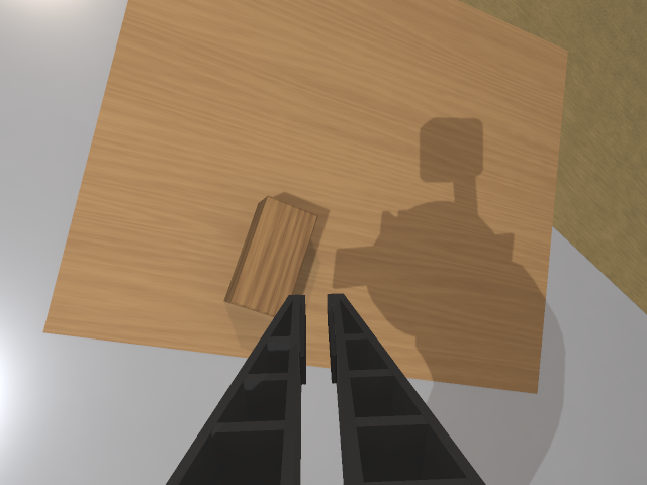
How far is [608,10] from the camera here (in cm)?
162.9

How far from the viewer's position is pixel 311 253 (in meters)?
0.32

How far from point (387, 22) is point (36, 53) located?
9.87 inches

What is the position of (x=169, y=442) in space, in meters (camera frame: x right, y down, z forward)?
(-0.096, 0.124, 0.279)

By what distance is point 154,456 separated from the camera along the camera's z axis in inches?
10.83

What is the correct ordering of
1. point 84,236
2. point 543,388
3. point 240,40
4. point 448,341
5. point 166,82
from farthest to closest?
point 543,388, point 448,341, point 240,40, point 166,82, point 84,236

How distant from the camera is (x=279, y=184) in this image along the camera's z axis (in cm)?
31.7

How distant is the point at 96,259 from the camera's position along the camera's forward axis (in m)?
0.27

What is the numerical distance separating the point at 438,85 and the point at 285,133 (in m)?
0.14

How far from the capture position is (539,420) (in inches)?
14.95

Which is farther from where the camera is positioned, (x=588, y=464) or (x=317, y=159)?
(x=588, y=464)

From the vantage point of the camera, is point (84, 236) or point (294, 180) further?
point (294, 180)

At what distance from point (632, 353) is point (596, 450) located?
0.10 meters

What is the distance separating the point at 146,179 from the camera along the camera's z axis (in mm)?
287

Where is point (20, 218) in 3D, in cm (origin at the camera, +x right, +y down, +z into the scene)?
(-17.7, -1.4, 26.2)

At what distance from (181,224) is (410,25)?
0.810 ft

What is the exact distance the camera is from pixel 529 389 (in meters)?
0.38
